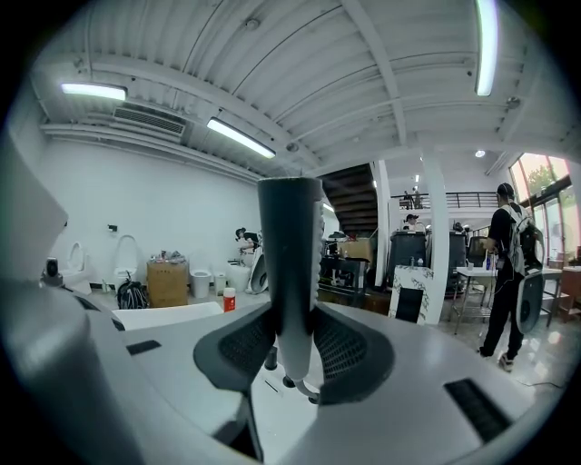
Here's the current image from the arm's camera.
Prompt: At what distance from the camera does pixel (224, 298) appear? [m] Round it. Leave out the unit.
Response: 0.68

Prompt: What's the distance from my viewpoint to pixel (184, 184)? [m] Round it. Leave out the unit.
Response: 2.63

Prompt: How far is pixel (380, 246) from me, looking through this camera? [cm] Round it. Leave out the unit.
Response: 236

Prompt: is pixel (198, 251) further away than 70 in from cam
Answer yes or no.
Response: Yes

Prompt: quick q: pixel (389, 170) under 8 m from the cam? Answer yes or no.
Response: Yes

